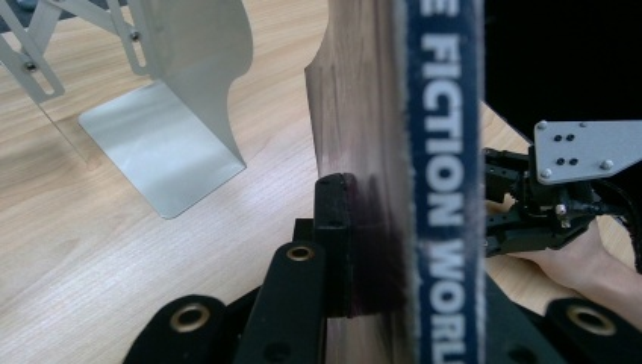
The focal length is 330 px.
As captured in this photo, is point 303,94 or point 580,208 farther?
point 303,94

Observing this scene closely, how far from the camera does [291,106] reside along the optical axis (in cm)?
36.0

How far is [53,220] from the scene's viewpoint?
25.1 cm

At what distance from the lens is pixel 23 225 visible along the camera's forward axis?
0.24 meters

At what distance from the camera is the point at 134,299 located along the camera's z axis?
239 millimetres

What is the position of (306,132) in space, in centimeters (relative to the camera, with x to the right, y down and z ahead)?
(-1.5, -5.3, 34.8)

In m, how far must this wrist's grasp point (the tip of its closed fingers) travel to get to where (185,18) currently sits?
0.20

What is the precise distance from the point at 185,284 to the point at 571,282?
1.093 ft

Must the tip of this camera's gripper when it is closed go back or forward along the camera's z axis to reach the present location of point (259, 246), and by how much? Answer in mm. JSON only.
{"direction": "forward", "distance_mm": 166}

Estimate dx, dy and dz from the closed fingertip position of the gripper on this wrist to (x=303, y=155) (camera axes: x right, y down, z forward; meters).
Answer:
(-0.028, -0.029, 0.220)

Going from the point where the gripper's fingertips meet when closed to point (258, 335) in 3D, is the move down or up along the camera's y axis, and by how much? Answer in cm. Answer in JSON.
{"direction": "down", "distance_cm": 2.3}

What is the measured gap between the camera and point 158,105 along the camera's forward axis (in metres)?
0.32

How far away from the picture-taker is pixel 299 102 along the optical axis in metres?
0.37

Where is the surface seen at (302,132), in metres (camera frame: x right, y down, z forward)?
(-0.020, -0.053, 0.347)

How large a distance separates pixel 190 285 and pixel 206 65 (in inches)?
6.60

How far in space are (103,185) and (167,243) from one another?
0.246 ft

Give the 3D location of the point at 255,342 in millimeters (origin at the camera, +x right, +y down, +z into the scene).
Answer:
(-10, 25, 51)

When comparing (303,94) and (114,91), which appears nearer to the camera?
(114,91)

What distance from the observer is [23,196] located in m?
0.26

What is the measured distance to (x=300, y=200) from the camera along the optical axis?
307 millimetres

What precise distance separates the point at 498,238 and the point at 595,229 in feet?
0.31

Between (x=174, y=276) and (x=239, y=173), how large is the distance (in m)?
0.10

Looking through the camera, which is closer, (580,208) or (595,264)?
(580,208)

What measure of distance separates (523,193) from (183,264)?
0.28 meters

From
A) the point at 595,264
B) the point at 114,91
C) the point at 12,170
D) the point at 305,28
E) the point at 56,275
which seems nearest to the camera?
the point at 56,275

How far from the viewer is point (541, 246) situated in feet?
0.87

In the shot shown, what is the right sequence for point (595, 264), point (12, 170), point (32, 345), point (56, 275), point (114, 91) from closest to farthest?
1. point (32, 345)
2. point (56, 275)
3. point (12, 170)
4. point (595, 264)
5. point (114, 91)
